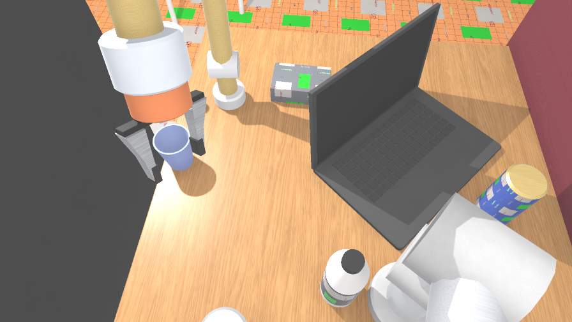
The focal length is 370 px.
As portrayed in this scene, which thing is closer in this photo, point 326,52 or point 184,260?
point 184,260

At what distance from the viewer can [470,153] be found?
75.5cm

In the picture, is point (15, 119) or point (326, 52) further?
point (326, 52)

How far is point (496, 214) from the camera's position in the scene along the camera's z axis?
25.66 inches

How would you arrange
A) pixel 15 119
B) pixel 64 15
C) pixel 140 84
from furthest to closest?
pixel 64 15 → pixel 15 119 → pixel 140 84

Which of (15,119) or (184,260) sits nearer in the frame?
(184,260)

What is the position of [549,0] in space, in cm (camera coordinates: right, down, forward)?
(56.0, -34.2, 78.9)

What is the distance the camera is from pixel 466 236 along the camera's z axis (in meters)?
0.32

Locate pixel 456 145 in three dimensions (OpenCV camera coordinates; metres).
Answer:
(0.350, -0.031, 0.763)

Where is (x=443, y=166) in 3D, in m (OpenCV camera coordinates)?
(0.313, 0.011, 0.738)

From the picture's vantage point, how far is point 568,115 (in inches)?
27.65

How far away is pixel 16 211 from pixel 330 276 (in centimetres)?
68.4

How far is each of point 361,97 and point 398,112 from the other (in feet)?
0.52

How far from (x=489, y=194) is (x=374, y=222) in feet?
0.67

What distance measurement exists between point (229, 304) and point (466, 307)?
405mm

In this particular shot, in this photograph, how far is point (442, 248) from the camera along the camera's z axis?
32.6 cm

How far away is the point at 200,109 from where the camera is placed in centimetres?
40.3

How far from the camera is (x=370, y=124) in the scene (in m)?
0.79

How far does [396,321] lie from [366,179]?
10.23 inches

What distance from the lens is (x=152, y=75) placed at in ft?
1.04

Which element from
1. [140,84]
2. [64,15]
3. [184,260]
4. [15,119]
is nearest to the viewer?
[140,84]

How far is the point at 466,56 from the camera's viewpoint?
0.92m

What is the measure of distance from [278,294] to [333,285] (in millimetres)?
137
